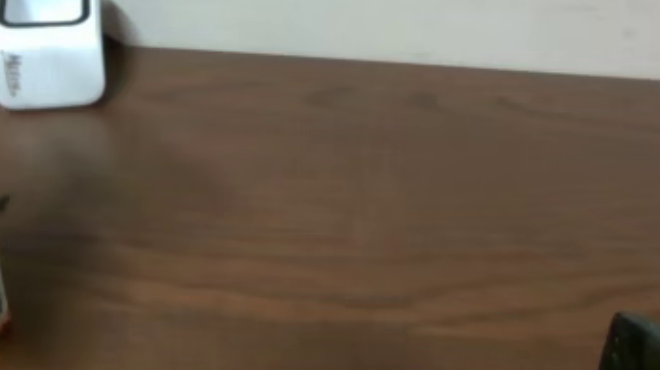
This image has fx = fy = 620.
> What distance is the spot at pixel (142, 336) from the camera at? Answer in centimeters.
30.3cm
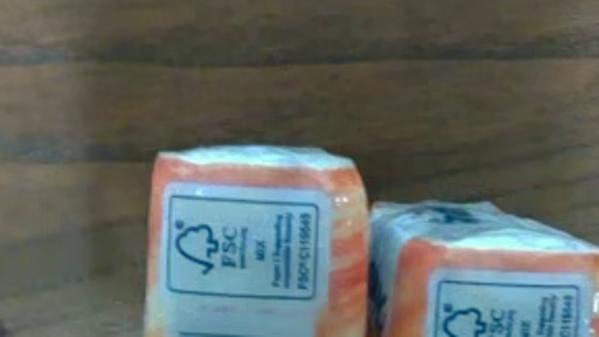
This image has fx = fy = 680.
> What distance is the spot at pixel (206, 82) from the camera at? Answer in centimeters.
12.3cm
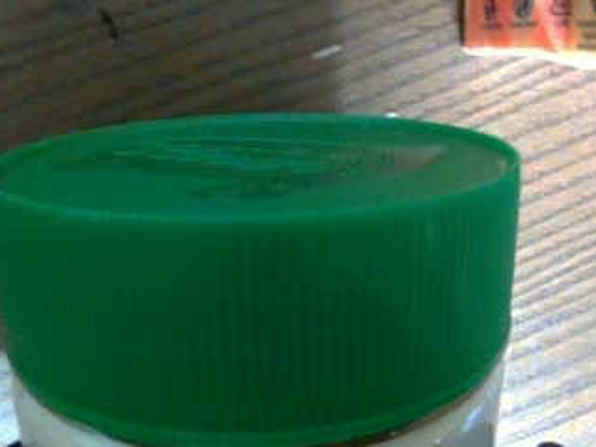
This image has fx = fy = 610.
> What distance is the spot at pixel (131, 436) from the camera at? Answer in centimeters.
6.0cm
